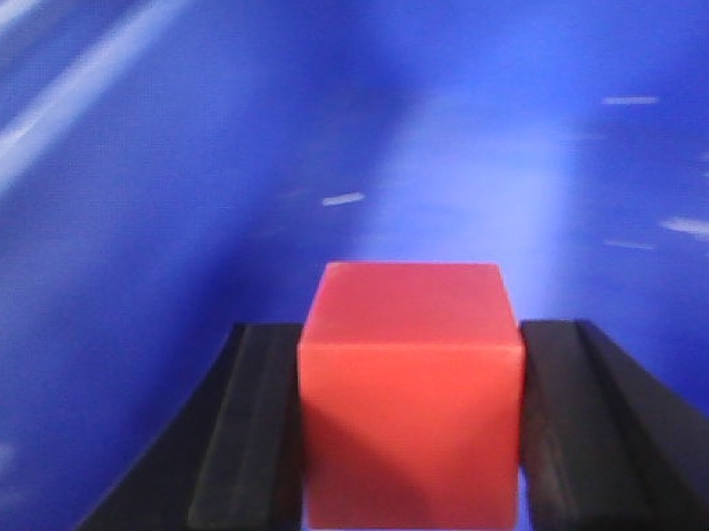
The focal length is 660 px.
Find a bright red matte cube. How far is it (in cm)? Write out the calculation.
Pixel: (411, 350)
Endpoints: (301, 395), (521, 395)
Apparent span = 521 - 301 = 220 px
Physical span ≈ 3.3 cm
Depth = focal length × physical span / apparent span = 660 × 3.3 / 220 = 9.9 cm
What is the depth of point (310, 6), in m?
0.455
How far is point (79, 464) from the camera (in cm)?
30.1
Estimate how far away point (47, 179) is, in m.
0.256
